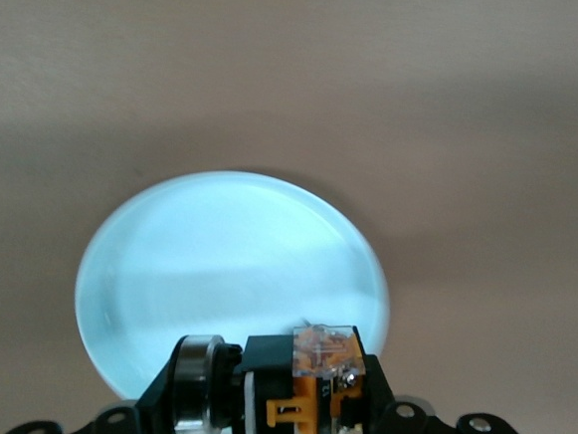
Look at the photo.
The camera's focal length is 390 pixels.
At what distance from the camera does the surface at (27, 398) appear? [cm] 26.5 centimetres.
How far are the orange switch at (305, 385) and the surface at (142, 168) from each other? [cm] 15.6 centimetres.
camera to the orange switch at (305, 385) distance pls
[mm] 118 millimetres.
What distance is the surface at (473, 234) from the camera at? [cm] 24.3 centimetres.
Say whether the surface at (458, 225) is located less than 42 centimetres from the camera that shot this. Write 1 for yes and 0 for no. 1
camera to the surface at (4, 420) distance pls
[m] 0.270 metres.
